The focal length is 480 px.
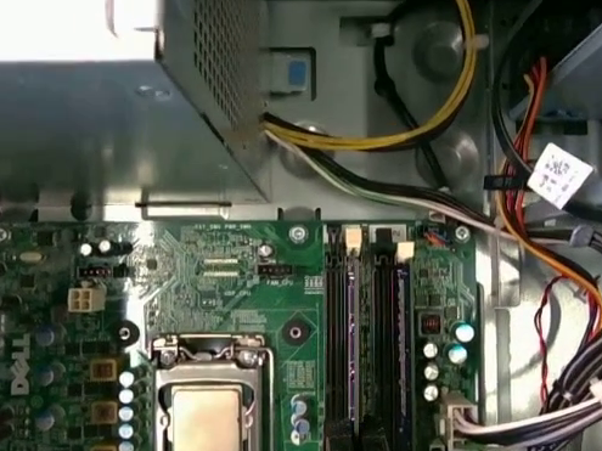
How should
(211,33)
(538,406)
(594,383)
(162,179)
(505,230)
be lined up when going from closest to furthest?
1. (211,33)
2. (594,383)
3. (162,179)
4. (505,230)
5. (538,406)

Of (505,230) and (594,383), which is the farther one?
(505,230)

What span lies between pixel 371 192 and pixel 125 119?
127mm

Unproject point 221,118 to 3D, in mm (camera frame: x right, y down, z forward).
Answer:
(-19, -26, 122)

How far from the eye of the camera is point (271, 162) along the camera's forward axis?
227 millimetres

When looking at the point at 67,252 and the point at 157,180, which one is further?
the point at 67,252

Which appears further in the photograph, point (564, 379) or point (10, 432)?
point (10, 432)

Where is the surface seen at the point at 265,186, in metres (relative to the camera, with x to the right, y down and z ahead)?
(-0.015, -0.016, 0.207)

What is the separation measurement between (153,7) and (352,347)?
0.145m

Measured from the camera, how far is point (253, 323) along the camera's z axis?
0.689 feet

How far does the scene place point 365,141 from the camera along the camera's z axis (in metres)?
0.193

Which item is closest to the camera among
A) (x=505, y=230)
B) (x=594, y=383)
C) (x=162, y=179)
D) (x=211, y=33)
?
(x=211, y=33)

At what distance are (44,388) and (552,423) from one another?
203mm

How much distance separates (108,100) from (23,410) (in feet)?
0.586

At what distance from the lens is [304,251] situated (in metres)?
0.213

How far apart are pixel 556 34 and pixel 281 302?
144 mm

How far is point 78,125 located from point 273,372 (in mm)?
132

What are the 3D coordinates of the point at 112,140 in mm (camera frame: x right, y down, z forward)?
(-46, -21, 121)

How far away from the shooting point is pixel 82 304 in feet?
0.667

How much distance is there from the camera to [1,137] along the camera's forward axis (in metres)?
0.119

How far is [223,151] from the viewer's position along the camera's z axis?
13.1cm

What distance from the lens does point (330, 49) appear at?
0.763 ft

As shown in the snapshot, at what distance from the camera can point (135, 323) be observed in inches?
8.36
